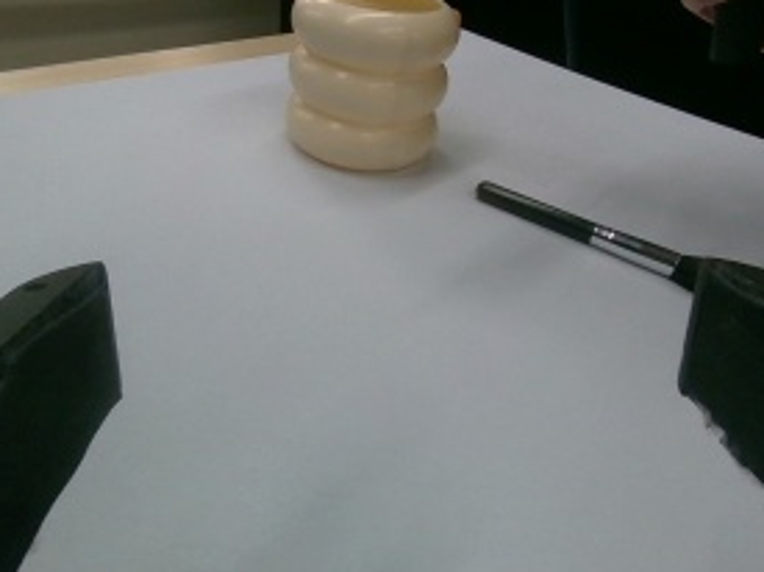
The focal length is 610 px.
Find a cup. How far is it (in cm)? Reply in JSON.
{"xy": [376, 29], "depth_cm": 33.2}
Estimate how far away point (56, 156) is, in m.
0.36
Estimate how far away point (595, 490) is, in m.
0.21
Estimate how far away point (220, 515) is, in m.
0.19
